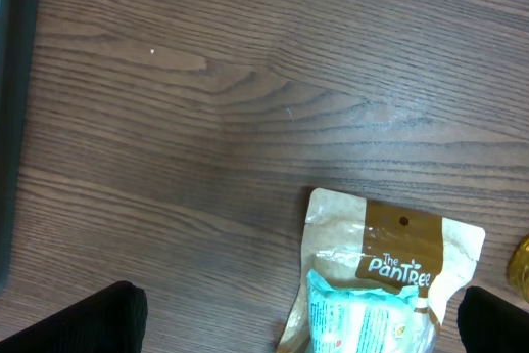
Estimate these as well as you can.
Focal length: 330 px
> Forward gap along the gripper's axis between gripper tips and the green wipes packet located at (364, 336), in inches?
That'd be 3.6 in.
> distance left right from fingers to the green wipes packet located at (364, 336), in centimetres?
4.7 cm to the right to line up with the green wipes packet located at (364, 336).
